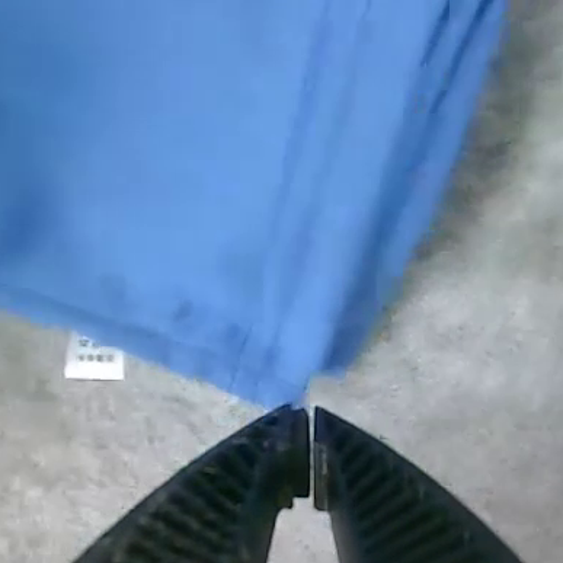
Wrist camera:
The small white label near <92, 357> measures 1.8 cm across.
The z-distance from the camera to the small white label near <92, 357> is 19.5 cm.
